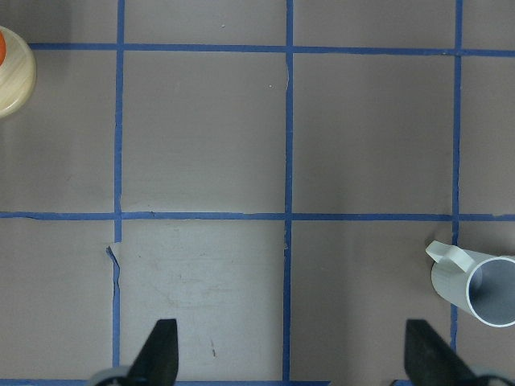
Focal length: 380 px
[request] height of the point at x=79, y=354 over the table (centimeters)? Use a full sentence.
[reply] The point at x=79, y=354 is 0.0 centimeters above the table.
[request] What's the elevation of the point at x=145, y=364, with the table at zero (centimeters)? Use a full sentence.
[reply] The point at x=145, y=364 is 41.4 centimeters above the table.
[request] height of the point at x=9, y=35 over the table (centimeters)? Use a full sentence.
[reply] The point at x=9, y=35 is 2.3 centimeters above the table.
